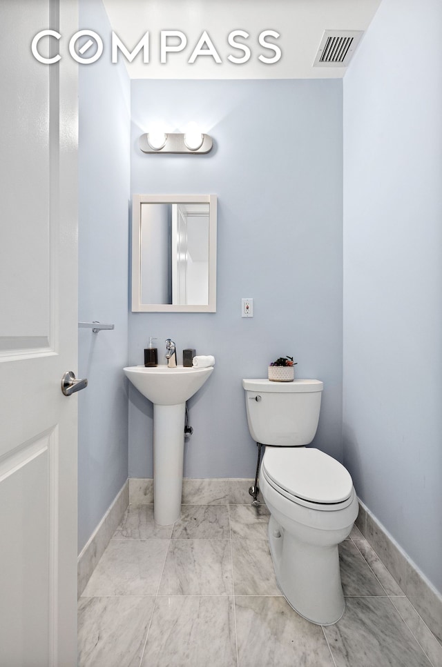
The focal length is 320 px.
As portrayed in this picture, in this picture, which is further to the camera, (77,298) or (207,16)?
(207,16)

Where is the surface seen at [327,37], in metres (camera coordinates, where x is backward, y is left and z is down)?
(-1.55, -0.52, -1.44)

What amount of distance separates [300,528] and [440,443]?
0.53 metres

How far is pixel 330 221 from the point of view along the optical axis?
181cm

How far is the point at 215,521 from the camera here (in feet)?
5.32

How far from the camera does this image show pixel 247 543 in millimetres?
1448

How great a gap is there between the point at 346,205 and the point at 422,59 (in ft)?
2.32

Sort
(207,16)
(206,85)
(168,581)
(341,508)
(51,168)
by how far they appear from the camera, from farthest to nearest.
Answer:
1. (206,85)
2. (207,16)
3. (168,581)
4. (341,508)
5. (51,168)

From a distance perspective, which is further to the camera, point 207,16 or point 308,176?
point 308,176

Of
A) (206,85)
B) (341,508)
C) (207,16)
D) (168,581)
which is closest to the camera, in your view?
(341,508)

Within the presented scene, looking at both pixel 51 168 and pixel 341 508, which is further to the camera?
pixel 341 508

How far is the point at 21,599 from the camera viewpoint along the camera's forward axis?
59 centimetres

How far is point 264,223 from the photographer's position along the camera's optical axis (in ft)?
5.93

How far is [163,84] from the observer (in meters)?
1.80

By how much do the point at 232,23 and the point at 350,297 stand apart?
4.71 feet

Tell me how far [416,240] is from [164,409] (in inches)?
50.8

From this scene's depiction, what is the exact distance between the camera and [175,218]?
1.81 metres

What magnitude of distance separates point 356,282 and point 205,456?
4.14 ft

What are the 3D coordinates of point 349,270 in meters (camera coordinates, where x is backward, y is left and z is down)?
(-1.74, -0.70, -0.34)

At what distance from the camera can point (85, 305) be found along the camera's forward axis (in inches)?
48.8

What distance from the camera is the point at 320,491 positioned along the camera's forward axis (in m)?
1.08

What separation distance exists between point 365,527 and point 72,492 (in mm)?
1336

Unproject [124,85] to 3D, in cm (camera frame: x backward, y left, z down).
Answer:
(-169, 51, -132)
